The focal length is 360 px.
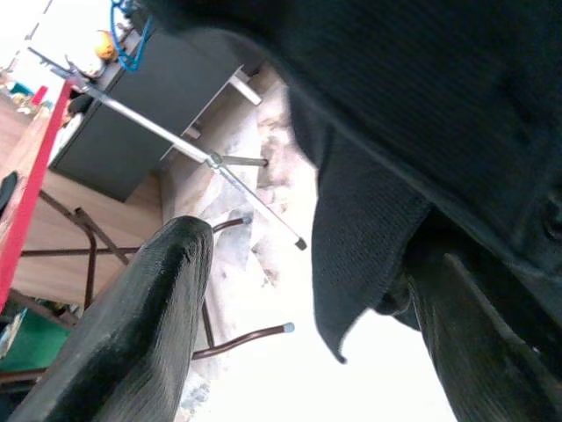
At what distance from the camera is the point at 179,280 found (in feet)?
0.230

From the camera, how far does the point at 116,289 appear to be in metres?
0.065

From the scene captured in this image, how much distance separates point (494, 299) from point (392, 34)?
0.049 metres

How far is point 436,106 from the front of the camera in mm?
63

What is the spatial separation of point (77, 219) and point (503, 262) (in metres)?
1.063

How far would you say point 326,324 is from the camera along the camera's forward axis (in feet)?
0.373

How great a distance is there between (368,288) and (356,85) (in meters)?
0.050

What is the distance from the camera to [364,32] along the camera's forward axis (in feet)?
0.197

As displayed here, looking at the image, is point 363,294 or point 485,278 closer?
point 485,278

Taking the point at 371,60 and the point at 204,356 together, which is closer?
the point at 371,60

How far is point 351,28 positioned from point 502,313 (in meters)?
0.055

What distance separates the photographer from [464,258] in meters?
0.069

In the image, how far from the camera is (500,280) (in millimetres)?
65

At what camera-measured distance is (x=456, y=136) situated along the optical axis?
0.066 meters

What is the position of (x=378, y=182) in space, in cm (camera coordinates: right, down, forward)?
(2.2, -0.7, 8.3)

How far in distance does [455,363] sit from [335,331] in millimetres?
48

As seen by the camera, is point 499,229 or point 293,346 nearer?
point 499,229

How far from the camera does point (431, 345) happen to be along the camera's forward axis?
3.06 inches

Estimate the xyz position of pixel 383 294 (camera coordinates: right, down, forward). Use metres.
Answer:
(0.025, 0.021, 0.090)

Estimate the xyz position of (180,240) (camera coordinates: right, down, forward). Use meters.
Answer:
(-0.023, 0.006, 0.078)

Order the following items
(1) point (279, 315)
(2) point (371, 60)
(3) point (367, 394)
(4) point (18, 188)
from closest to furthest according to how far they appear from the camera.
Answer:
(2) point (371, 60) → (4) point (18, 188) → (3) point (367, 394) → (1) point (279, 315)

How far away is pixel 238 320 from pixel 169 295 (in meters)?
1.018

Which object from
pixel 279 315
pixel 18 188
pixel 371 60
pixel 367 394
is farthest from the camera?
pixel 279 315
